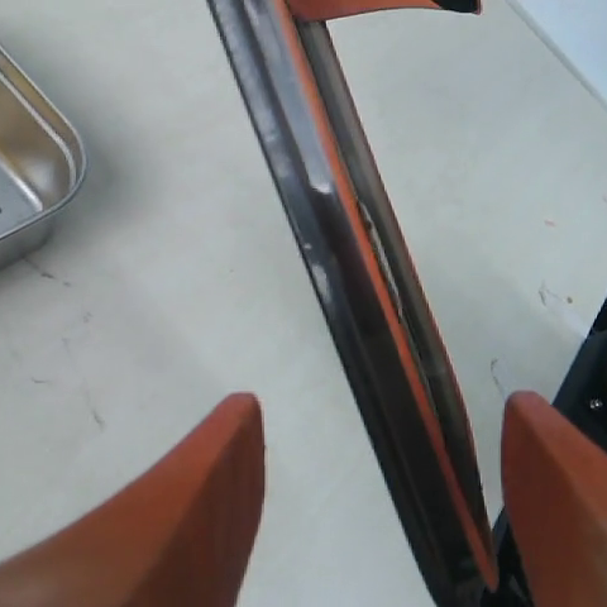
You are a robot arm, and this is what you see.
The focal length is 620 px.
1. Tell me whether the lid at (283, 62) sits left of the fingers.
yes
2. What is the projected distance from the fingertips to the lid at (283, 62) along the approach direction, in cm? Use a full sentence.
The along-axis distance from the fingertips to the lid at (283, 62) works out to 1.6 centimeters.
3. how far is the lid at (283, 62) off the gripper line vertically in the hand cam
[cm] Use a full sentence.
In the eye-in-hand camera, the up/down gap between the gripper's aim and the lid at (283, 62) is 6.8 centimeters up.
